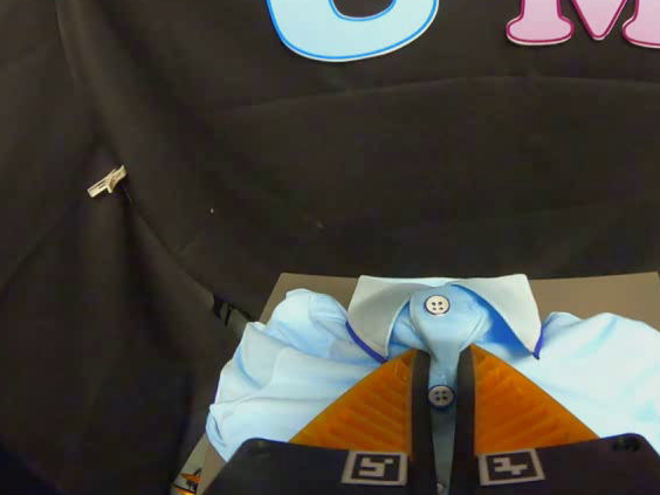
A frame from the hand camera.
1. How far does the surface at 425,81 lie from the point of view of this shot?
About 57.6 cm
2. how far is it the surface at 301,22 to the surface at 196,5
About 21.8 cm
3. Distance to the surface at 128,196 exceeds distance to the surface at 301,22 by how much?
About 33.1 cm
